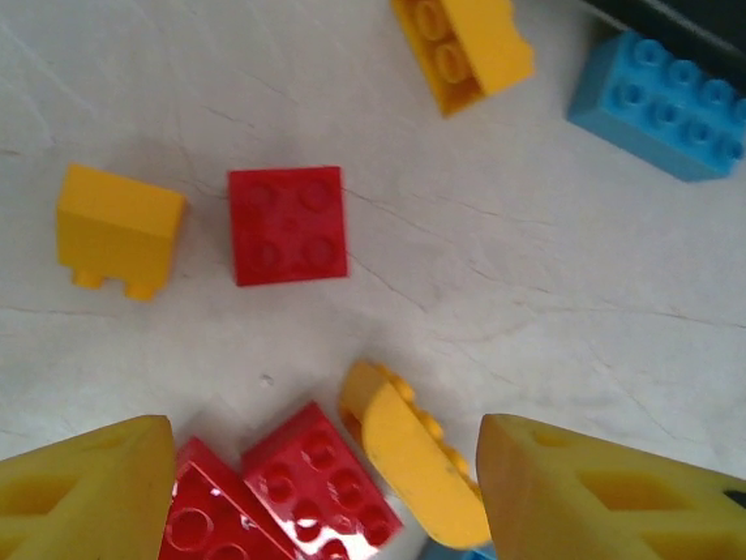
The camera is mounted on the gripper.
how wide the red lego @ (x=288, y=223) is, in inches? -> Best guess: 1.2 in.
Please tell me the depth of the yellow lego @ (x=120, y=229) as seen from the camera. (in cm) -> It's 13.9 cm away.
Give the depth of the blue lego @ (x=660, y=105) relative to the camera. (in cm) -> Maybe 18.3 cm.
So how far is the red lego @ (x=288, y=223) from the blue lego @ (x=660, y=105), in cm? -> Straight line: 14.6 cm.
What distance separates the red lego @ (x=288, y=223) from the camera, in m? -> Somewhere near 0.139 m.
